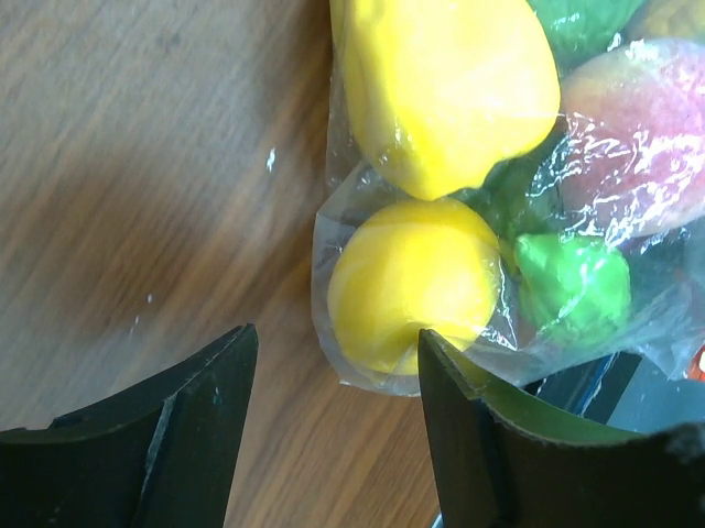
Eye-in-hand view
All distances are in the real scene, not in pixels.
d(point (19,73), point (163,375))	11.0 centimetres
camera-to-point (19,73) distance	13.2 centimetres
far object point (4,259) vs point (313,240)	point (313,240)
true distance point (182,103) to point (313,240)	7.6 centimetres
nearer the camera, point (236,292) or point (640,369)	point (236,292)
